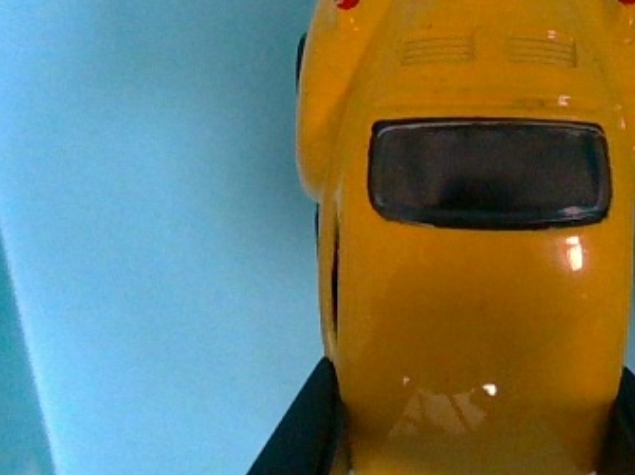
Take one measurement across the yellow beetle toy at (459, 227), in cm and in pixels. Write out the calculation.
True size ≈ 3.6 cm
Opposite edges: (319, 227), (634, 227)
Size in the image = 634 - 319 = 315 px
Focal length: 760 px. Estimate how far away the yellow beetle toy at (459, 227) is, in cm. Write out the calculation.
Distance from the camera = focal length * true size / size in the image = 760 * 3.6 / 315 = 8.7 cm
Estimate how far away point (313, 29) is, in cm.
9.2
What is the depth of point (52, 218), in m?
0.167
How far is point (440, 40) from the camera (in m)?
0.084
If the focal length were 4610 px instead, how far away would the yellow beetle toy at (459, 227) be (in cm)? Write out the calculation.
Distance from the camera = focal length * true size / size in the image = 4610 * 3.6 / 315 = 52.7 cm
